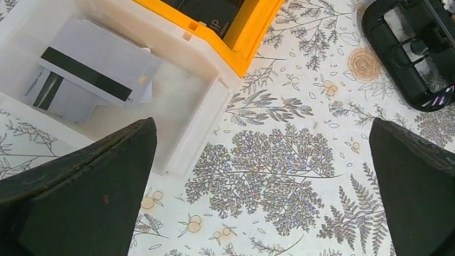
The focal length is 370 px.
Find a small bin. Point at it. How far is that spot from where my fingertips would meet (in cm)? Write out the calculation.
Where the fingertips would meet: pixel (265, 129), depth ≈ 14.9 cm
Small bin: pixel (196, 82), depth ≈ 37.5 cm
Ahead = object depth − fingertip depth = 37.5 − 14.9 = 22.6 cm
Right of the fingertips ≈ -7.2 cm
Down from the fingertips ≈ -1.8 cm
Total distance = √(ahead² + right² + down²) = √(22.6² + (-7.2)² + (-1.8)²) = 23.8 cm
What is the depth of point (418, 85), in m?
0.406
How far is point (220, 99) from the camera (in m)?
0.340
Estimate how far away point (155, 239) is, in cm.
33.2
